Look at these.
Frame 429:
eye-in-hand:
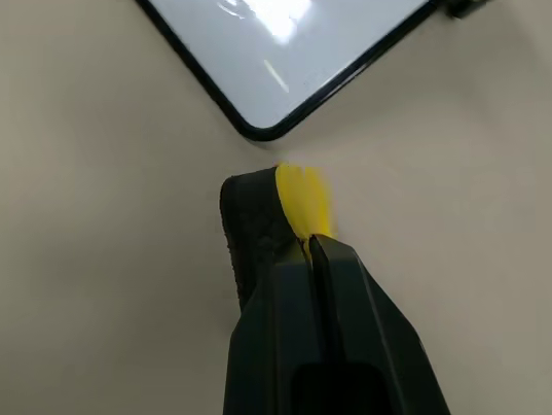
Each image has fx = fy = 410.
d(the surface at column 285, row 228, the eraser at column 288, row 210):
6 mm
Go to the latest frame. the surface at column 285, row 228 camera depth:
102 mm
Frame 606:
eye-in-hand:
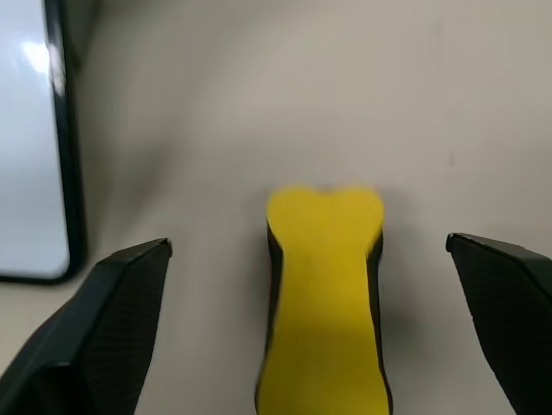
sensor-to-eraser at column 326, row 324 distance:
103 mm
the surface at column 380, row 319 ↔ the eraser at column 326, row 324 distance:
20 mm
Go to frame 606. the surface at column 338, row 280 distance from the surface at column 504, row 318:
40 mm
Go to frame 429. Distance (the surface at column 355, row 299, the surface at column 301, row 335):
12 mm
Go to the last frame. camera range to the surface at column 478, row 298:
92 mm
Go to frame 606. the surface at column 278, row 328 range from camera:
103 mm
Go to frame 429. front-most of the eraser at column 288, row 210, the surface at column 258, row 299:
The surface at column 258, row 299
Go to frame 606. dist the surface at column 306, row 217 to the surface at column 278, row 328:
33 mm
